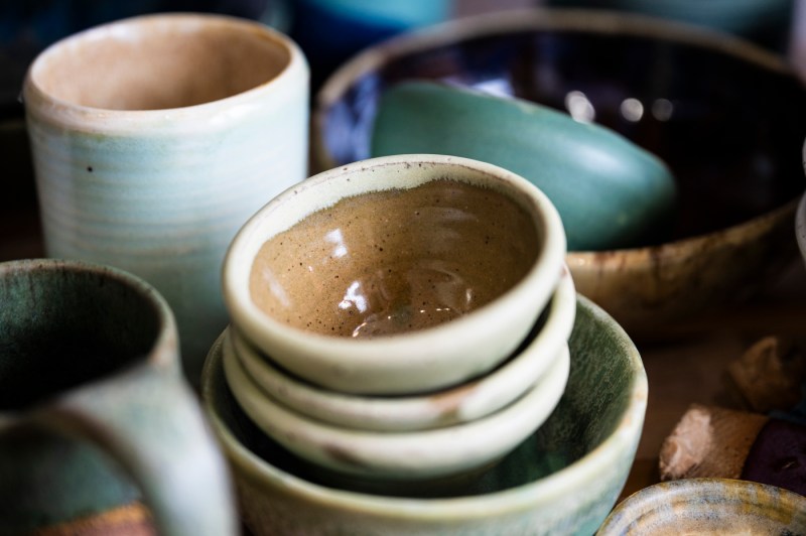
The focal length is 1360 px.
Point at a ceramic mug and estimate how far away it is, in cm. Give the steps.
Pixel: (165, 150)
Edge pixels: (189, 377), (192, 14)
Span in pixels = sqrt((192 - 189)^2 + (377 - 14)^2) = 363 px
True span ≈ 11.4 cm
Distance from the camera = focal length * true span / span in pixels = 1360 * 11.4 / 363 = 42.7 cm
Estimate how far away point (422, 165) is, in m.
0.39
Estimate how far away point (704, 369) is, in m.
0.48
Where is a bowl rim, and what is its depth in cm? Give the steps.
Pixel: (461, 503)
Edge pixels: (238, 476), (637, 439)
Span in pixels = sqrt((637 - 238)^2 + (476 - 439)^2) = 401 px
True span ≈ 9.8 cm
Distance from the camera = focal length * true span / span in pixels = 1360 * 9.8 / 401 = 33.2 cm
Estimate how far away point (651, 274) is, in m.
0.45
